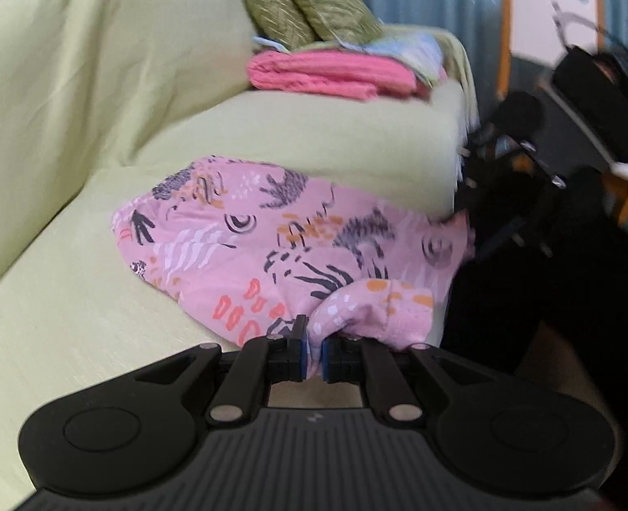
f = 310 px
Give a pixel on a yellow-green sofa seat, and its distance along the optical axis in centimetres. column 71, row 313, 24.3 cm
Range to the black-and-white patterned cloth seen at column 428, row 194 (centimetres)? Not in view.
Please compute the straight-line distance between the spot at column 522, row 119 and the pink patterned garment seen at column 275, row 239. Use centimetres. Approx. 22.8 cm.
